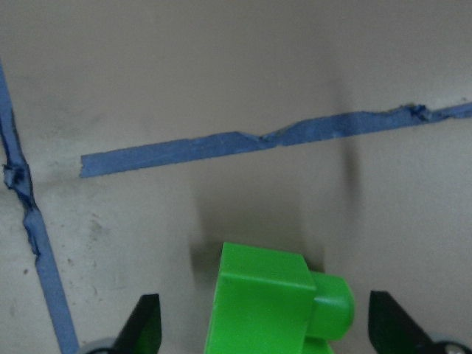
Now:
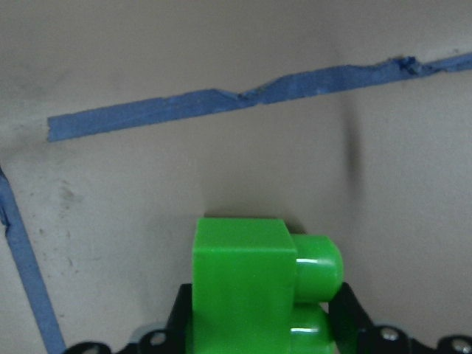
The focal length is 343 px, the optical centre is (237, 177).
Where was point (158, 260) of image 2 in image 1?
[179, 291]
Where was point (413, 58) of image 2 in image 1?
[423, 106]
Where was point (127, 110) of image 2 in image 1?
[155, 149]
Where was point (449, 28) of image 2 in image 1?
[457, 78]
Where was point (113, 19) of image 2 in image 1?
[145, 68]
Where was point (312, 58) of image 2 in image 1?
[328, 105]
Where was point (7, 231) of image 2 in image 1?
[36, 260]
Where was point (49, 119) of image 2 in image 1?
[82, 157]
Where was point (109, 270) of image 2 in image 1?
[132, 299]
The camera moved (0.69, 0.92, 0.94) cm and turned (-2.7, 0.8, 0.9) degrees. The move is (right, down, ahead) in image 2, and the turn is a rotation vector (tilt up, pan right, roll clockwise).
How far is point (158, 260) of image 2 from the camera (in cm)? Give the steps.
Match in image 1: (179, 291)
Lens distortion: small
With the camera's turn undone = (179, 291) rotated by (2.7, -0.8, -0.9) degrees = (177, 274)
Parallax in x = 177 − 158 = 19 px
Pixels from centre = 177 − 237 = -60 px
Depth = (focal length × move right − pixels from centre × move ahead) ÷ parallax = (343 × 0.69 − (-60) × 0.94) ÷ 19 = (236.67 − (-56.4)) ÷ 19 = 293.07 ÷ 19 = 15.4 cm
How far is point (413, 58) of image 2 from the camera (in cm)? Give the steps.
Match in image 1: (423, 106)
Lens distortion: small
With the camera's turn undone = (423, 106) rotated by (2.7, -0.8, -0.9) degrees = (418, 87)
Parallax in y = 87 − 58 = 29 px
Pixels from centre = 87 − 177 = -90 px
Depth = (focal length × move down − pixels from centre × move ahead) ÷ parallax = (343 × 0.92 − (-90) × 0.94) ÷ 29 = (315.56 − (-84.6)) ÷ 29 = 400.16 ÷ 29 = 13.8 cm
